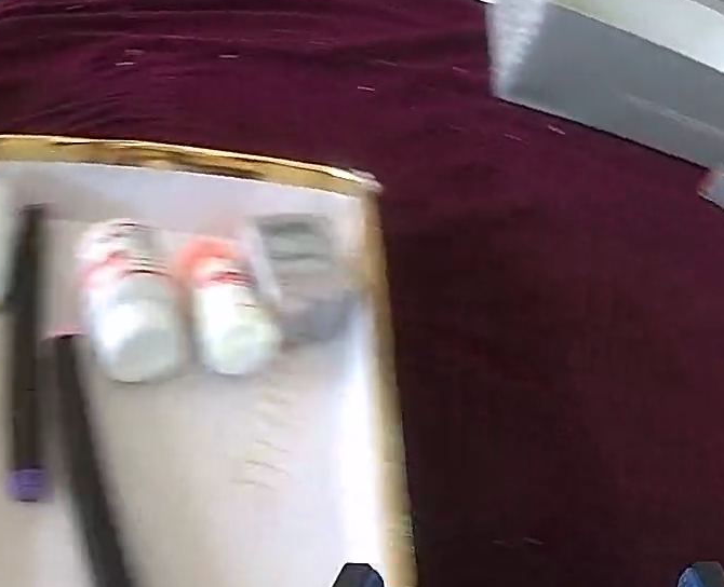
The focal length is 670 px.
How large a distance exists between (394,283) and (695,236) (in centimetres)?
25.2

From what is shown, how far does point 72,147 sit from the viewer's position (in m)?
0.280

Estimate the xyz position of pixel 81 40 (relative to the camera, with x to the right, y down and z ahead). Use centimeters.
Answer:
(-21.2, -18.9, 43.2)

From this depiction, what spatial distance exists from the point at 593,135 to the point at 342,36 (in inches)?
8.65

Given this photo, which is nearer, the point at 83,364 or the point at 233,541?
the point at 233,541

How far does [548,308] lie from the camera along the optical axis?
0.331 meters

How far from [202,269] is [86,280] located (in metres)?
0.047

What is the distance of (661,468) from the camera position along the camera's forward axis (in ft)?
0.880

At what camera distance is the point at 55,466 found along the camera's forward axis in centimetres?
20.8

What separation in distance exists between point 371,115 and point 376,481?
29.1 cm

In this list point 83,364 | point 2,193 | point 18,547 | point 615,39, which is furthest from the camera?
point 615,39

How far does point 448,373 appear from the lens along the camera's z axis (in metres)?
0.283

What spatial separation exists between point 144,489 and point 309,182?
0.499ft

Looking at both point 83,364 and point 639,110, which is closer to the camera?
point 83,364

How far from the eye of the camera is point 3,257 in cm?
24.2

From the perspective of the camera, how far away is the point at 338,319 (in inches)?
10.44

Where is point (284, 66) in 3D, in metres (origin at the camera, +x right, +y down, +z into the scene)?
(-0.062, -0.164, 0.460)

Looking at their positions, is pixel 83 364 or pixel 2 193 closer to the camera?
pixel 83 364

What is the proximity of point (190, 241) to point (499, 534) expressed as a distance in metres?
0.187

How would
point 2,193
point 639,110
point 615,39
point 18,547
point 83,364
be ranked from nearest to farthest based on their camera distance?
point 18,547, point 83,364, point 2,193, point 615,39, point 639,110

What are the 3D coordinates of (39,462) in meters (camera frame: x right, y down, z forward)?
(-0.110, 0.049, 0.198)

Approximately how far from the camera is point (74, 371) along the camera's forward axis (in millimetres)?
225

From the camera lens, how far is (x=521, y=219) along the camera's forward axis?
1.262 feet
